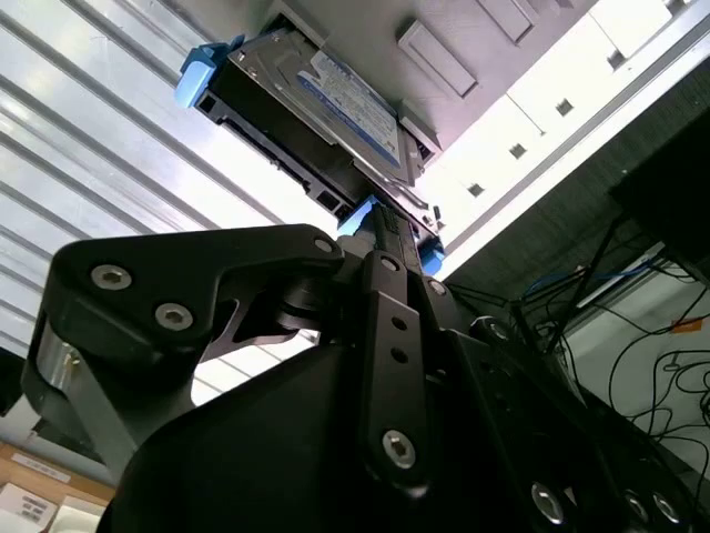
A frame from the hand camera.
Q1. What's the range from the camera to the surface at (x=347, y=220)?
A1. 16.8 cm.

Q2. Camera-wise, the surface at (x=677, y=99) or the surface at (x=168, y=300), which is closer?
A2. The surface at (x=168, y=300).

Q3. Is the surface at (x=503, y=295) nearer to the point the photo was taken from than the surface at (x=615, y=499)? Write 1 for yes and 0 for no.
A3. 0

